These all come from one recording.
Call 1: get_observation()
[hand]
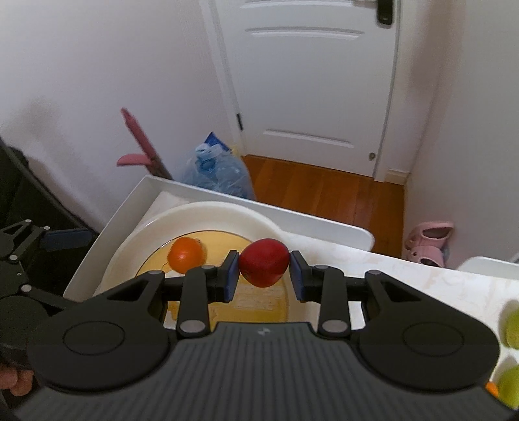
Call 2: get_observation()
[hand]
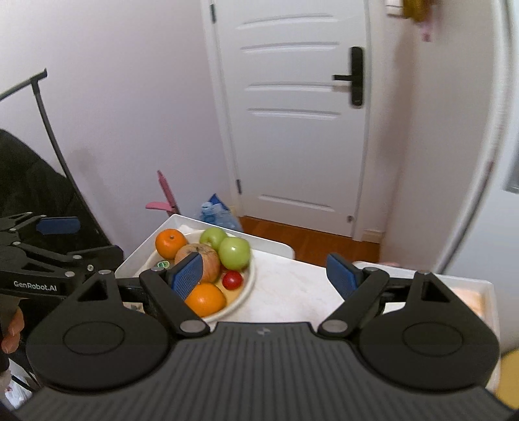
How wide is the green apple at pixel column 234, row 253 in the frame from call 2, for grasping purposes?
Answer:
Roughly 5.2 centimeters.
